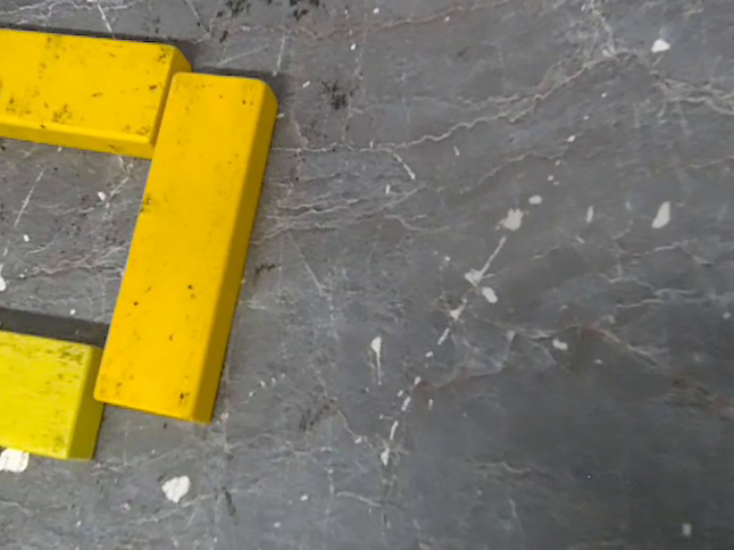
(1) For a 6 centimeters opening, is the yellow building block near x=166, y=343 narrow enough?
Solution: yep
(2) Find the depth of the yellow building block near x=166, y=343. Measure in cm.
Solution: approximately 20.1 centimeters
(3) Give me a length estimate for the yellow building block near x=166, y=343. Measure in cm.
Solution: approximately 8.9 centimeters
